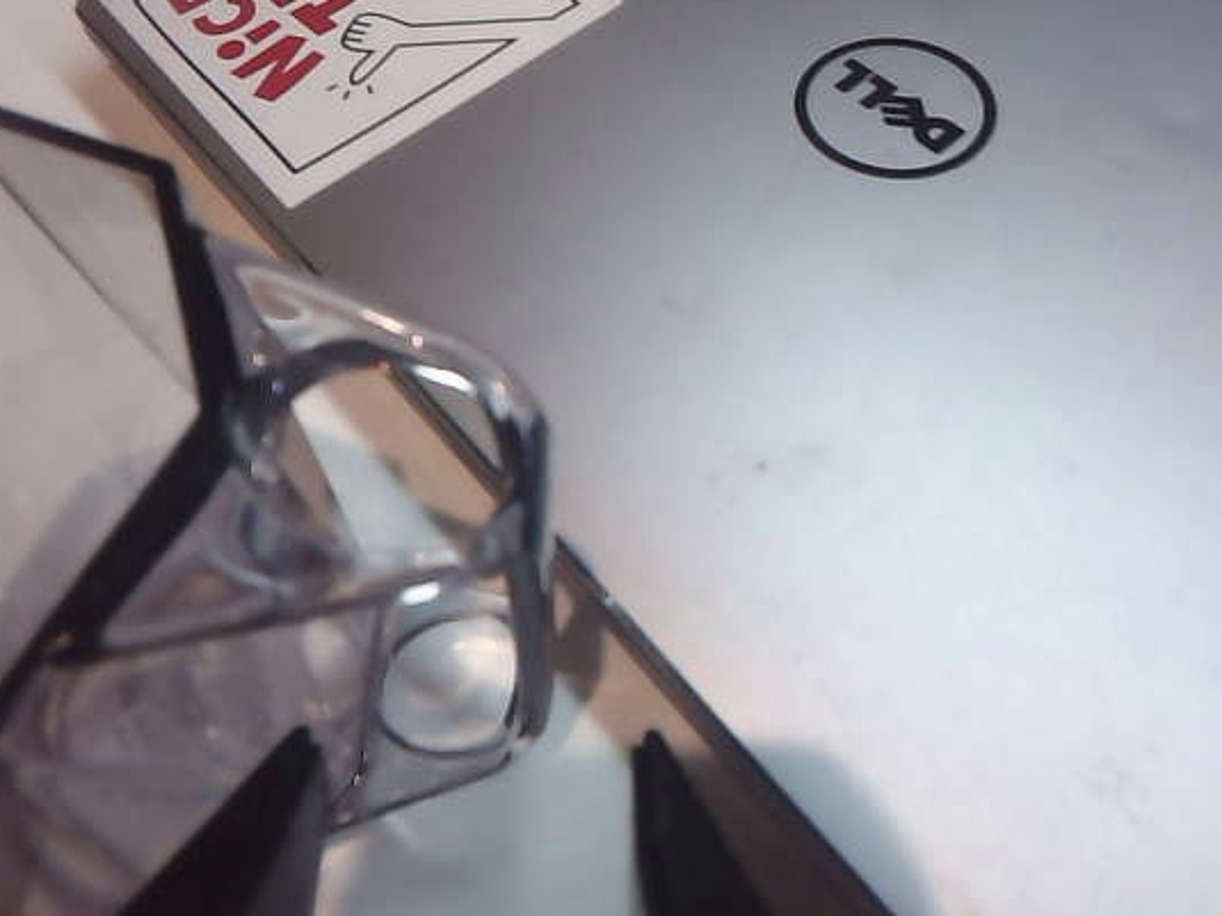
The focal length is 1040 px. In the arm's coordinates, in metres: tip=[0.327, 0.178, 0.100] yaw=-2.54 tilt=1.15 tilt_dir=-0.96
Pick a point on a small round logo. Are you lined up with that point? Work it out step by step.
Small round logo: pixel (891, 106)
Where the gripper would land, going straight down: (539, 892)
Error right in the image ~ 0.069 m
Error up in the image ~ 0.143 m
Image right, in the arm's axes = (cos(yaw), sin(yaw)) = (cos(-2.54), sin(-2.54)) = (-0.824, -0.566)
Image up, in the arm's axes = (-sin(yaw), cos(yaw)) = (0.566, -0.824)
Move = error right * image right + error up * image up = 0.069 * (-0.824, -0.566) + 0.143 * (0.566, -0.824) = (0.024, -0.157) m
Goal = tip + move = (0.327, 0.178) + (0.024, -0.157) = (0.351, 0.021) m
Length of the move = sqrt(0.024**2 + (-0.157)**2) = 0.159 m
Lined up (within 0.02 m)? 0.159 >= 0.02, so no
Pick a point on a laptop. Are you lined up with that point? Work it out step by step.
Laptop: pixel (866, 206)
Where the gripper would land, going straight down: (539, 892)
Error right in the image ~ 0.060 m
Error up in the image ~ 0.116 m
Image right, in the arm's axes = (cos(yaw), sin(yaw)) = (cos(-2.54), sin(-2.54)) = (-0.824, -0.566)
Image up, in the arm's axes = (-sin(yaw), cos(yaw)) = (0.566, -0.824)
Move = error right * image right + error up * image up = 0.060 * (-0.824, -0.566) + 0.116 * (0.566, -0.824) = (0.016, -0.130) m
Goal = tip + move = (0.327, 0.178) + (0.016, -0.130) = (0.343, 0.048) m
Length of the move = sqrt(0.016**2 + (-0.130)**2) = 0.131 m
Lined up (within 0.02 m)? 0.131 >= 0.02, so no
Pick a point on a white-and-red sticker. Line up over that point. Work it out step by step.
White-and-red sticker: pixel (348, 14)
Where the gripper would land, going straight down: (539, 892)
Error right in the image ~ -0.051 m
Error up in the image ~ 0.180 m
Image right, in the arm's axes = (cos(yaw), sin(yaw)) = (cos(-2.54), sin(-2.54)) = (-0.824, -0.566)
Image up, in the arm's axes = (-sin(yaw), cos(yaw)) = (0.566, -0.824)
Move = error right * image right + error up * image up = -0.051 * (-0.824, -0.566) + 0.180 * (0.566, -0.824) = (0.144, -0.119) m
Goal = tip + move = (0.327, 0.178) + (0.144, -0.119) = (0.471, 0.059) m
Length of the move = sqrt(0.144**2 + (-0.119)**2) = 0.187 m
Lined up already (within 0.02 m)? 0.187 >= 0.02, so no
